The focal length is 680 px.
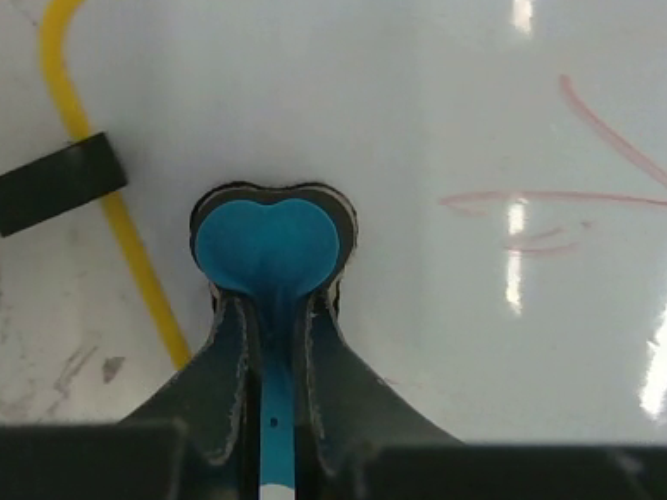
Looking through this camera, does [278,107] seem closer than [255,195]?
No

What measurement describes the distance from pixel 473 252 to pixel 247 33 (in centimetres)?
8.1

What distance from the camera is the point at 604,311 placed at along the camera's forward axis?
7.41 inches

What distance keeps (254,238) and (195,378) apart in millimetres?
43

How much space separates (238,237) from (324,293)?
2.2cm

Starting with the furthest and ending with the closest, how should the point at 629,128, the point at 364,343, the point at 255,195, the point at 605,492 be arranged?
1. the point at 364,343
2. the point at 629,128
3. the point at 255,195
4. the point at 605,492

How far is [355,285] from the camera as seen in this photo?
7.26 inches

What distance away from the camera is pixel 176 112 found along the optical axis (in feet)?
0.565

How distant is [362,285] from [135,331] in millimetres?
68

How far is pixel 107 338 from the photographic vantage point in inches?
7.45

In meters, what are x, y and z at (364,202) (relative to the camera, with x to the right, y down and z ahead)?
(0.008, -0.012, 0.176)

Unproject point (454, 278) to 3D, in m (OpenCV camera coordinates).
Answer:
(0.032, 0.007, 0.184)

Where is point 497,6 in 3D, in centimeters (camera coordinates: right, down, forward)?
(3.8, -5.7, 15.8)

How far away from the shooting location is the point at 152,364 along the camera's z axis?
199mm

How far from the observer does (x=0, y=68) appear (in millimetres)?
170

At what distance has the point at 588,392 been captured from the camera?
0.197 metres

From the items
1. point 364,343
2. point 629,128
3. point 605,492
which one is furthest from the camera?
point 364,343

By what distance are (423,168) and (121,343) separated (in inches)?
3.87

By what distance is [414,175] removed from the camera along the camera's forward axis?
0.174 metres

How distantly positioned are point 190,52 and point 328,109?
3.8 cm

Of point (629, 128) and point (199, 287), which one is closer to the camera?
point (629, 128)

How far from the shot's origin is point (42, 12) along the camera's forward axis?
178 mm
